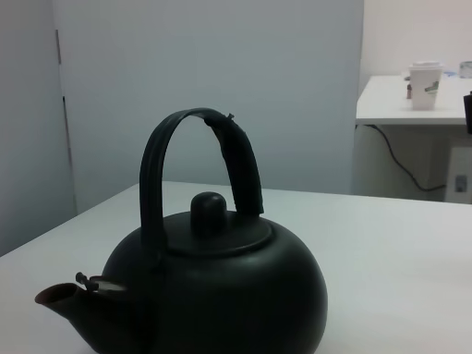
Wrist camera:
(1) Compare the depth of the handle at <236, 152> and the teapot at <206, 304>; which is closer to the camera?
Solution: the teapot
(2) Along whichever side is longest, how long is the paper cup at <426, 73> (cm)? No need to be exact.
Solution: approx. 13 centimetres
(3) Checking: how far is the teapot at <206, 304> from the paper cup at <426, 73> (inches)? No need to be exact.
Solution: approx. 59 inches
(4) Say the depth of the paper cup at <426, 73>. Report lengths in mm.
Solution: approx. 1528 millimetres
